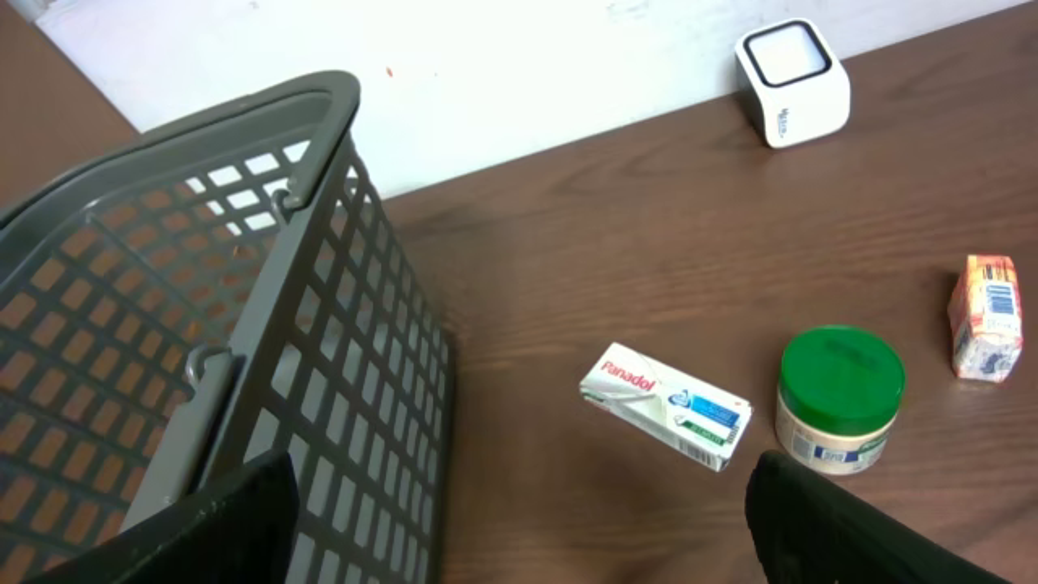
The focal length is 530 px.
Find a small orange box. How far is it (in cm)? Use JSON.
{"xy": [985, 310], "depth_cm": 34.1}
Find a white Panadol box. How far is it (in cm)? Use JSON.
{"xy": [675, 406], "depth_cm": 38.7}
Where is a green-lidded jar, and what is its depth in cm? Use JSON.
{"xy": [840, 380], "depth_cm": 30.7}
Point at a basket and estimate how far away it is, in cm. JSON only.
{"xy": [214, 305], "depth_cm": 48.6}
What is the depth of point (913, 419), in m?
0.360
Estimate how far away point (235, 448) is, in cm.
18.0
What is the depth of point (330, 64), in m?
0.630
